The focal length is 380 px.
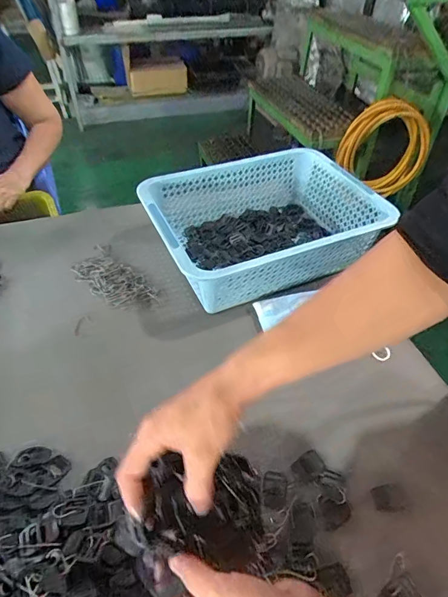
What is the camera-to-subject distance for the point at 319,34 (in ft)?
7.847

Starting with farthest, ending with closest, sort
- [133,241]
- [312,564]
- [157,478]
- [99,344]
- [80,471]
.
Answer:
[133,241], [99,344], [80,471], [312,564], [157,478]

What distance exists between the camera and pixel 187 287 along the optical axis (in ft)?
2.214

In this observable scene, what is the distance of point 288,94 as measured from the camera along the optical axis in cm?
227.7

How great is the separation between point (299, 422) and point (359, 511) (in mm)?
117

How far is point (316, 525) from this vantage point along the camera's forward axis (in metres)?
0.421

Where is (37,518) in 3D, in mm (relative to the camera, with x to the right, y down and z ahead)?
(-201, 238, 414)

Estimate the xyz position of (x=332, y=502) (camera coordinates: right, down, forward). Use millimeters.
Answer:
(124, 234, 437)

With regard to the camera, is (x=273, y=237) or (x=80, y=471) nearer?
(x=80, y=471)

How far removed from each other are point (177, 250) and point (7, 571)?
1.340ft

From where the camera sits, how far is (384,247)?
322 mm

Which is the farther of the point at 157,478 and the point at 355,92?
the point at 355,92

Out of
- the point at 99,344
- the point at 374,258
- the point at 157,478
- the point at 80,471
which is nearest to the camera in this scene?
the point at 157,478

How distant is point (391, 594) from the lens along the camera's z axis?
0.379 m

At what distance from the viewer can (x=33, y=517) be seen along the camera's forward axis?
419 mm

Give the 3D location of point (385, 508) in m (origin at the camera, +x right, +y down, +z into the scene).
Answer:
(0.183, 0.237, 0.433)

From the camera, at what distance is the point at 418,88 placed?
149.9 cm

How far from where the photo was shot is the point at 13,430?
0.485 metres

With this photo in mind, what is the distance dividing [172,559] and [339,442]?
279 millimetres

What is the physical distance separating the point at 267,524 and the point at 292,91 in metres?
2.427

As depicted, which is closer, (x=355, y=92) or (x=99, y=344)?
(x=99, y=344)

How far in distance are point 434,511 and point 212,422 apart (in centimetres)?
32.2

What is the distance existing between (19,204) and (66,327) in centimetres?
43.2
